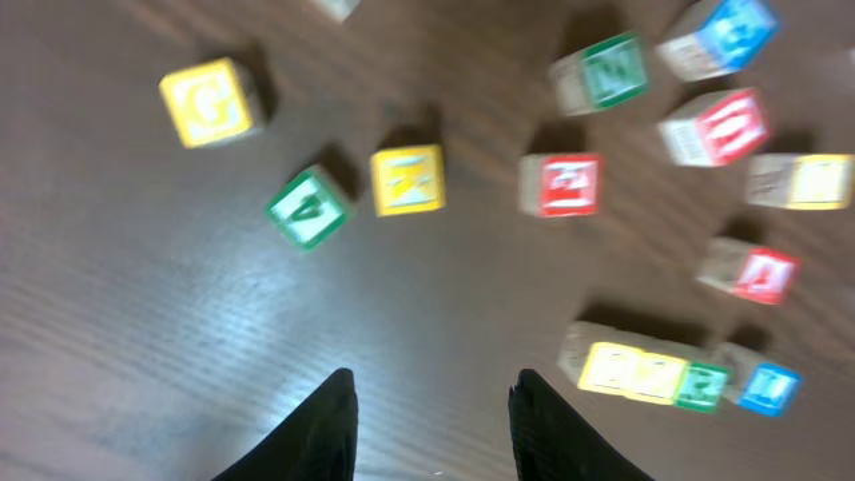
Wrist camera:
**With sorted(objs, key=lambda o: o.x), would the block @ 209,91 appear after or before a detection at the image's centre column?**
Before

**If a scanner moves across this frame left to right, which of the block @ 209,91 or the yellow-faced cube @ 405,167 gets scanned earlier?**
The block

